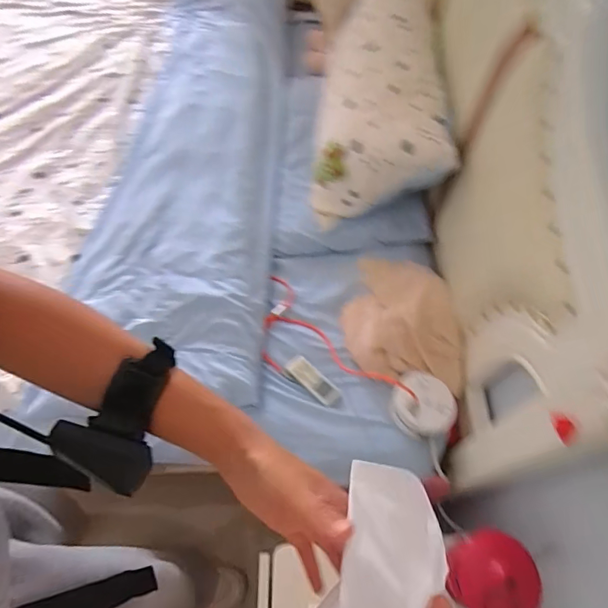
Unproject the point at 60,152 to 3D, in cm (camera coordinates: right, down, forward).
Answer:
(-69.1, -43.5, 121.5)

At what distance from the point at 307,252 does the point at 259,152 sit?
35.7 cm

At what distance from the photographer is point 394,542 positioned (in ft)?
0.89

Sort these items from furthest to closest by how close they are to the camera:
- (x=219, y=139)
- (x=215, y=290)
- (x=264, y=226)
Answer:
1. (x=219, y=139)
2. (x=264, y=226)
3. (x=215, y=290)

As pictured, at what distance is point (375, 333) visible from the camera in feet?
2.79

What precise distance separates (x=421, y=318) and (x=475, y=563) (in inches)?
15.90

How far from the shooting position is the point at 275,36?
1.43 m

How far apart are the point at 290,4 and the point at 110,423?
170.3cm

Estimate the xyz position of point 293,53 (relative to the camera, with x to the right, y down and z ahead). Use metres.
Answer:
(-0.036, -0.866, 1.399)

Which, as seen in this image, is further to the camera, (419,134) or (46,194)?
(46,194)

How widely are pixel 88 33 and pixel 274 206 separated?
108.4cm

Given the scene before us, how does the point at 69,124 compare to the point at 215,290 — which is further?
the point at 69,124

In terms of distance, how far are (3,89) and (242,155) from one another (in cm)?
81.9

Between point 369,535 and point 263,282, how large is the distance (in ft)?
2.50

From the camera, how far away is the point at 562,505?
25.65 inches

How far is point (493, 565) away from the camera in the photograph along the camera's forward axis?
586 millimetres

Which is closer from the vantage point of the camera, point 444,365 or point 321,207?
point 444,365

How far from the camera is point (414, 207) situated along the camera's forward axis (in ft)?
3.14

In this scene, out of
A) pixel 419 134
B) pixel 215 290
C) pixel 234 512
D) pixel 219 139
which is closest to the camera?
pixel 419 134

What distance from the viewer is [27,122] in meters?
1.27

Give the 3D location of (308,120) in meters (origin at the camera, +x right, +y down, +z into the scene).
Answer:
(0.012, -0.500, 1.112)

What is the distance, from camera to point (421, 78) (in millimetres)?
824

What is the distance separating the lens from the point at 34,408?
0.83 m
